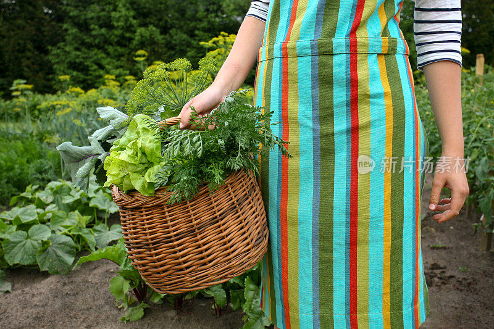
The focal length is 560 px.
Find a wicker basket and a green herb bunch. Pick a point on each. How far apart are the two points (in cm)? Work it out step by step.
Wicker basket: at (194, 234), depth ≈ 111.2 cm
Green herb bunch: at (215, 147), depth ≈ 110.2 cm
Difference across the image ≈ 17.8 cm
Depth difference = 111.2 - 110.2 = 1.0 cm
Distance = sqrt(difference across the image^2 + depth difference^2) = sqrt(17.8^2 + 1.0^2) = 17.8 cm
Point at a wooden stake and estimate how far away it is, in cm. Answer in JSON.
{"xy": [480, 68], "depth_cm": 391.3}
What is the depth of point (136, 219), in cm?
113.6
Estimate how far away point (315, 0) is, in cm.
121.0
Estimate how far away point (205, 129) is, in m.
1.144
